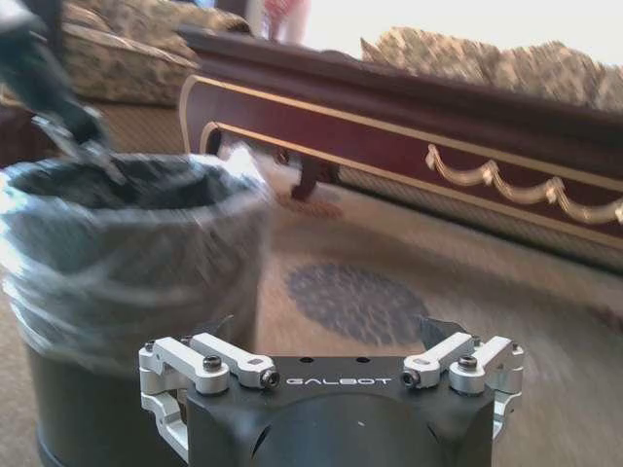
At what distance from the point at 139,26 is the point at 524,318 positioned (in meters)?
1.838

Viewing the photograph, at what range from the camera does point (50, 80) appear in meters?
0.339

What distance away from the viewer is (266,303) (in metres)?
0.819

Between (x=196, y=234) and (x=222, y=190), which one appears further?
(x=222, y=190)

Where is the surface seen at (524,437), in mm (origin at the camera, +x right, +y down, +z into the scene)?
(350, 325, 609)

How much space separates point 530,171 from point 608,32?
2264 mm

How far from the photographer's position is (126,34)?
1.648 m

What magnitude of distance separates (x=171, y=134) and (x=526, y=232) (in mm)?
1613

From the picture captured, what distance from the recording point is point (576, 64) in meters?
2.048

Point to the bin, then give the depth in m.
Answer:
[127,272], 0.278 m

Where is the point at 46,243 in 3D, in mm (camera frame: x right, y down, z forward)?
(-187, 5, 272)

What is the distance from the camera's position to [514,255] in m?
1.608

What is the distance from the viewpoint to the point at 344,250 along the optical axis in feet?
3.975

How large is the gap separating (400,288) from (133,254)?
0.867 meters

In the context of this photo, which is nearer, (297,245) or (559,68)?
(297,245)

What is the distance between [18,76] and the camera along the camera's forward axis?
1.073 ft

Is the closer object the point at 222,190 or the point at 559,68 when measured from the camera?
the point at 222,190

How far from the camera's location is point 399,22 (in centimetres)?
259.4
